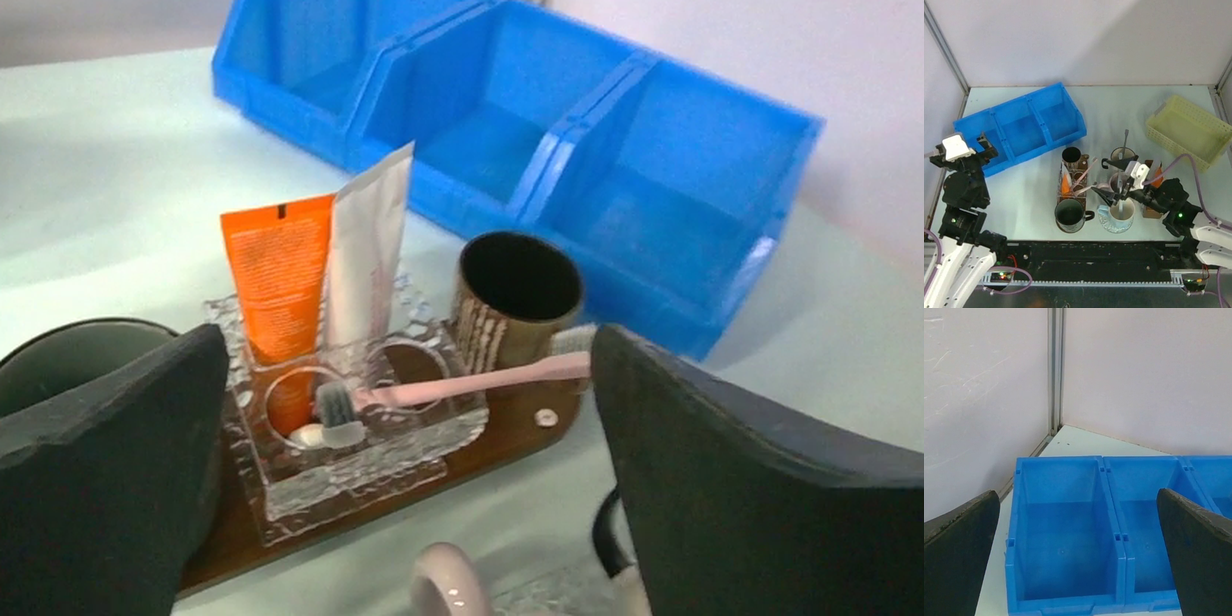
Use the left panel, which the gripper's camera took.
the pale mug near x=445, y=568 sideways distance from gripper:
15 millimeters to the right.
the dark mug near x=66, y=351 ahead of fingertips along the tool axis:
60 millimeters.
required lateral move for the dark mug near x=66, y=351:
Left.
